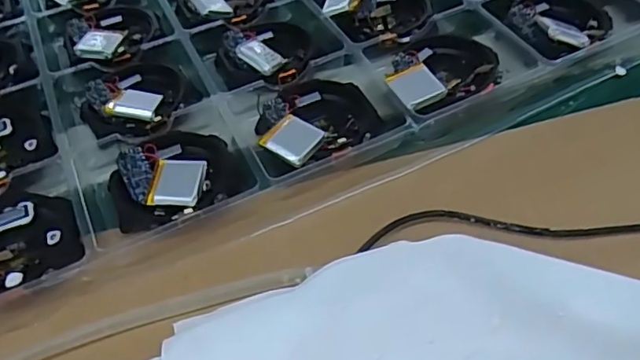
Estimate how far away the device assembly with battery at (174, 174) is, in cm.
23.9
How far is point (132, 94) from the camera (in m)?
0.264
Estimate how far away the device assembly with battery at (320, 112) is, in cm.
25.5
